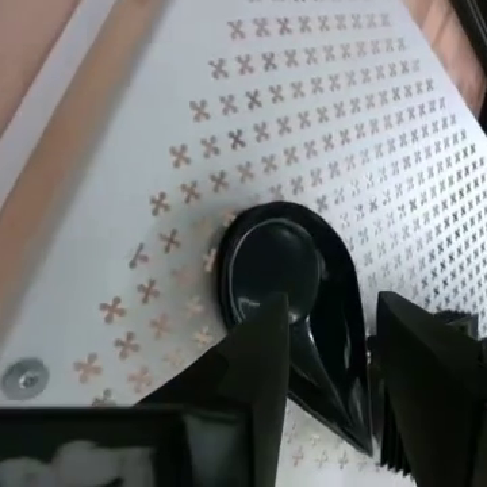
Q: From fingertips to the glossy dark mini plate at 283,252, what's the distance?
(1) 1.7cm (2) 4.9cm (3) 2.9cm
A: (2) 4.9cm
